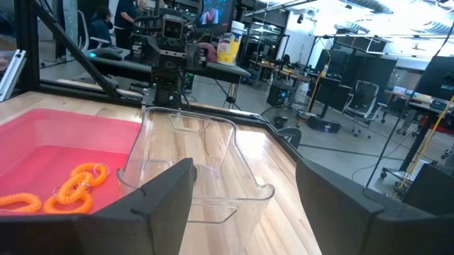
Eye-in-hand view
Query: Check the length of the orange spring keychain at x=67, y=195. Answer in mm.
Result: 61 millimetres
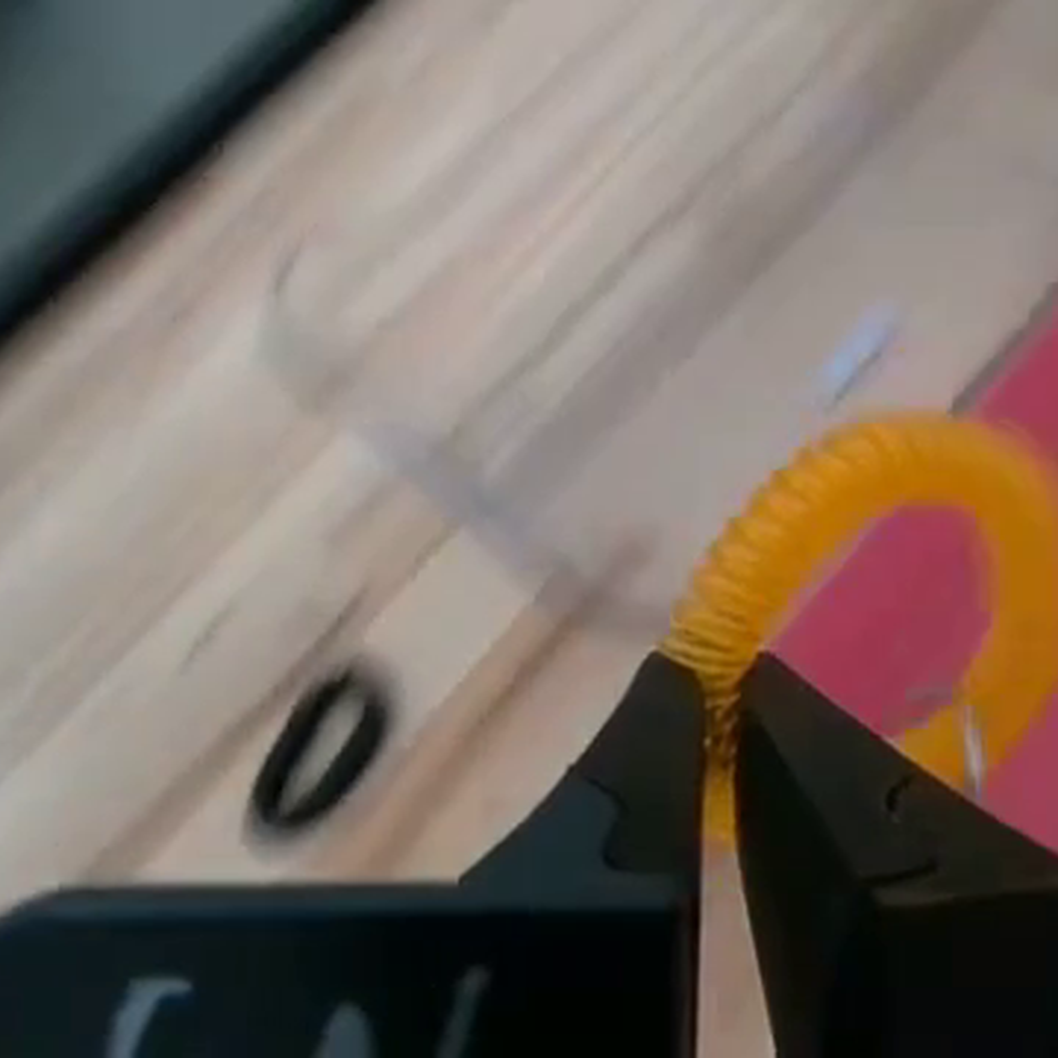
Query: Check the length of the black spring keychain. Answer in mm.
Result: 59 millimetres
